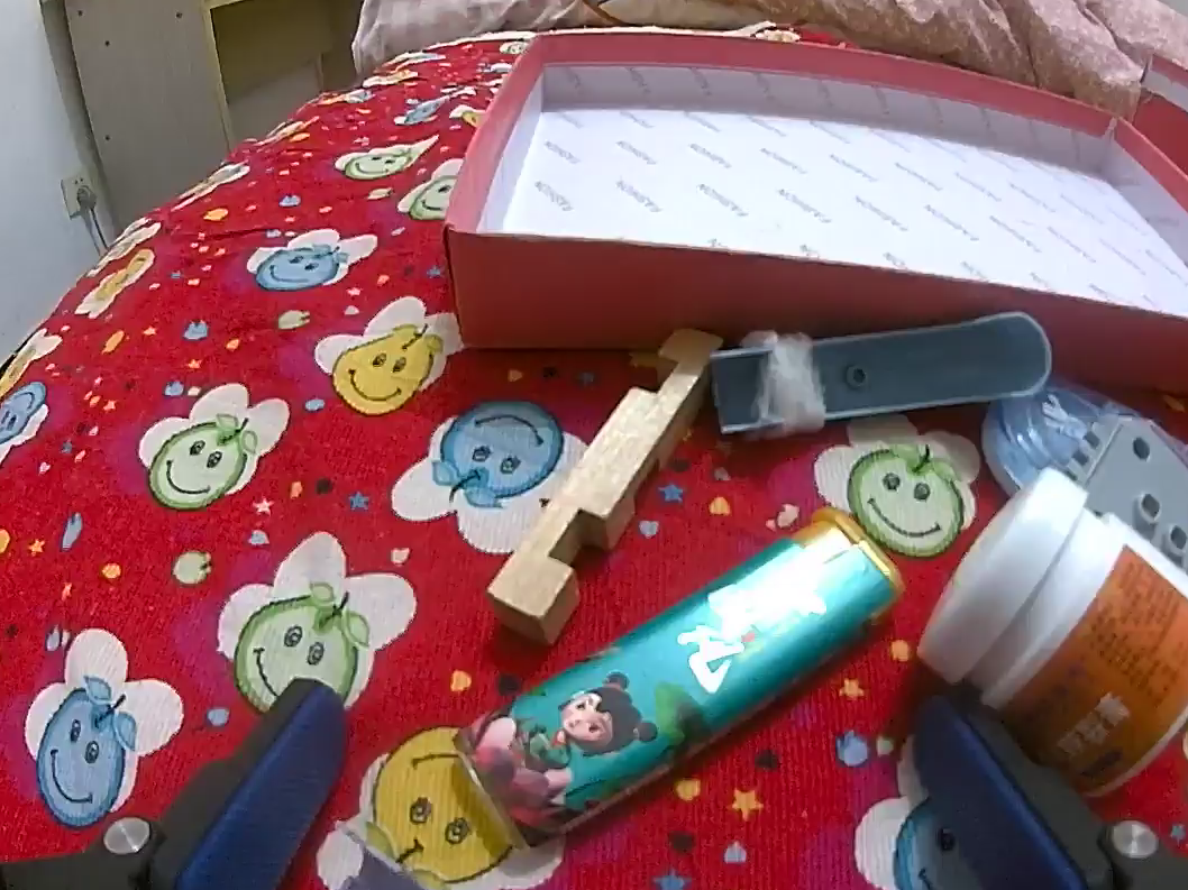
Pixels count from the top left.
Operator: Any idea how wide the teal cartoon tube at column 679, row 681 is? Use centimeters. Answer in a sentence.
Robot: The span of the teal cartoon tube at column 679, row 681 from edge to edge is 2 centimeters.
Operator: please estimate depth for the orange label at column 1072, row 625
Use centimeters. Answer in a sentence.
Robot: From where the picture was taken, the orange label at column 1072, row 625 is about 8 centimeters away.
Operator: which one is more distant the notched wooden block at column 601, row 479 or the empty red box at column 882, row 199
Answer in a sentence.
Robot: Comparing the empty red box at column 882, row 199 and the notched wooden block at column 601, row 479, the more distant object is the empty red box.
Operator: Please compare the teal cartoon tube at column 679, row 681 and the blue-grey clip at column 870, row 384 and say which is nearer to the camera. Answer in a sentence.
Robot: Of the two, the teal cartoon tube at column 679, row 681 and the blue-grey clip at column 870, row 384, the one nearest the camera is the teal cartoon tube.
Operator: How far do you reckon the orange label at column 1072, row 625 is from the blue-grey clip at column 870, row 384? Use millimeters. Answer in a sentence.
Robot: The orange label at column 1072, row 625 and the blue-grey clip at column 870, row 384 are 76 millimeters apart.
